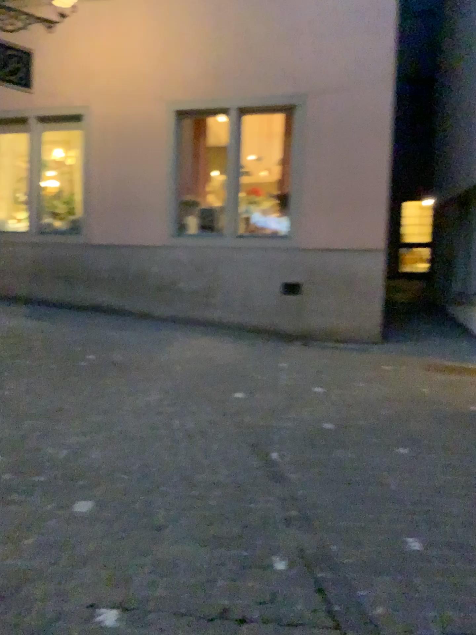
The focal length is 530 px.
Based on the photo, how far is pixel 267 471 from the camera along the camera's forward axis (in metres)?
3.11

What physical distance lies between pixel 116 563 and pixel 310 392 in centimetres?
288

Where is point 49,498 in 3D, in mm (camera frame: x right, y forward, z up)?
(-917, 2592, -919)

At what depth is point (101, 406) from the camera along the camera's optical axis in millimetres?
3977

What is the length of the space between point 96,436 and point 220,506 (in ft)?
3.64

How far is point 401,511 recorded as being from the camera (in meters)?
2.70

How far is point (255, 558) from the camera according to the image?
88.1 inches

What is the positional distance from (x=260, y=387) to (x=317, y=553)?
2.60 meters

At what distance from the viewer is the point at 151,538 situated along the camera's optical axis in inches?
91.5

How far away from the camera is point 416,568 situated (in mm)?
2225

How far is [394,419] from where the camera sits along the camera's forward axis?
162 inches

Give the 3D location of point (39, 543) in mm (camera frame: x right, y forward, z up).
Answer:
(-829, 2227, -978)

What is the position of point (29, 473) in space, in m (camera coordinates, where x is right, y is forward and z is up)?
(-1.11, 2.83, -0.87)

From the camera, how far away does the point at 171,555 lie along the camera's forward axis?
2205mm

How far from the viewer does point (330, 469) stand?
125 inches

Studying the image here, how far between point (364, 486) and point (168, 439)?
4.18 ft
